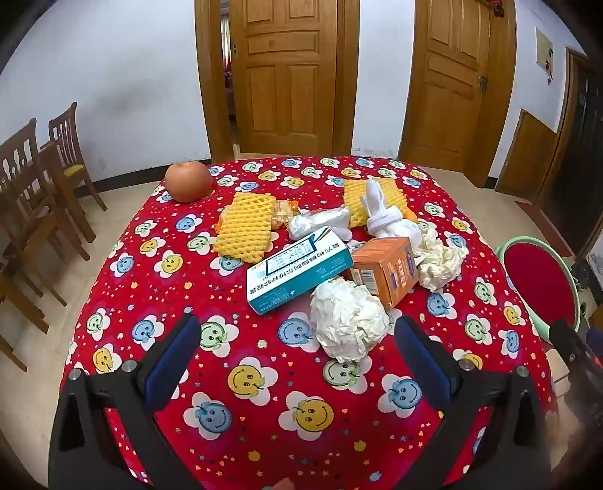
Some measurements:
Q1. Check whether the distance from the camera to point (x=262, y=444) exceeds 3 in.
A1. yes

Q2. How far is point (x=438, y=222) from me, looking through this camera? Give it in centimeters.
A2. I'd say 29.3 cm.

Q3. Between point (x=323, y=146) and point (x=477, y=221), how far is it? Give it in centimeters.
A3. Approximately 125.5 cm.

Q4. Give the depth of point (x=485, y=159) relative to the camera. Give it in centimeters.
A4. Depth: 141.6 cm.

